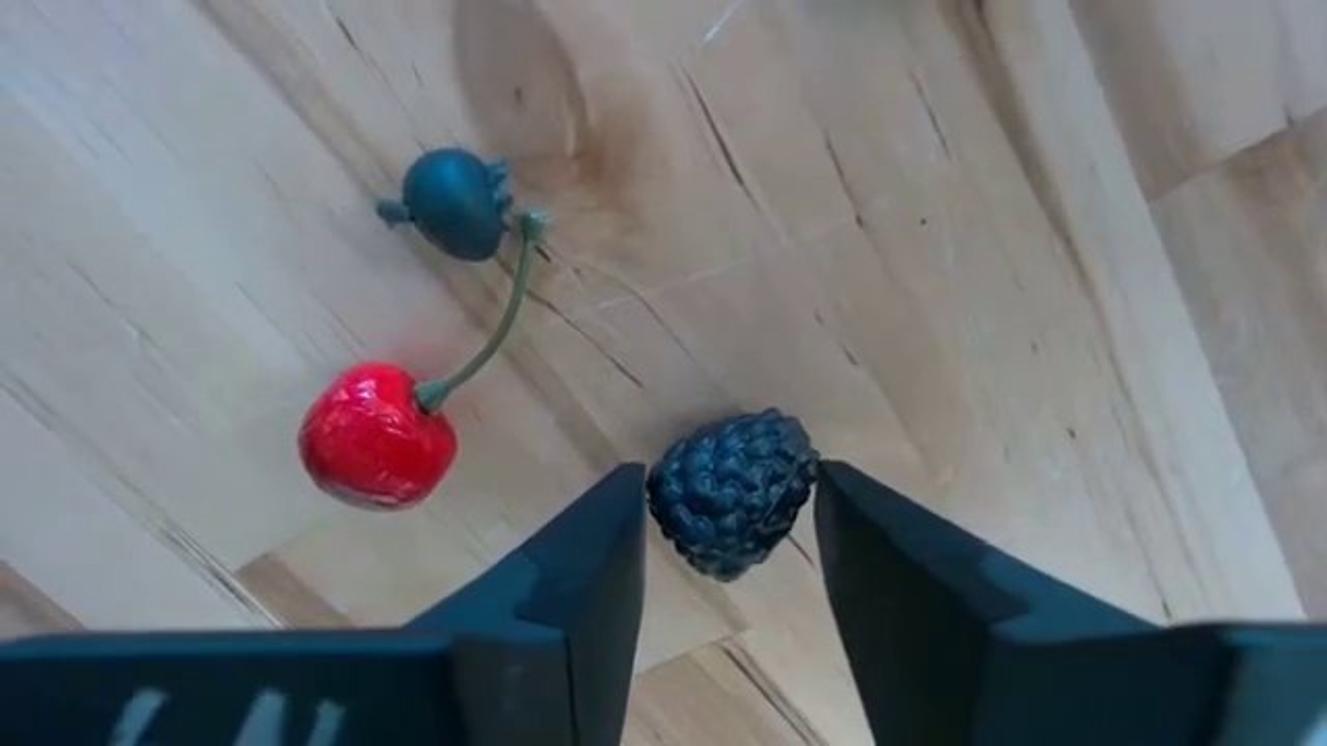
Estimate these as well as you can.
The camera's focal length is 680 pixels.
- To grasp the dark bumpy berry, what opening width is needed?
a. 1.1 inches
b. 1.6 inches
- a.
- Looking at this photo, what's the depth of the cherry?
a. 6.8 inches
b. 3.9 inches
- b.
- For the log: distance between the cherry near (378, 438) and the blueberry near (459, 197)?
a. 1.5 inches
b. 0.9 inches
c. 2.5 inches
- a.
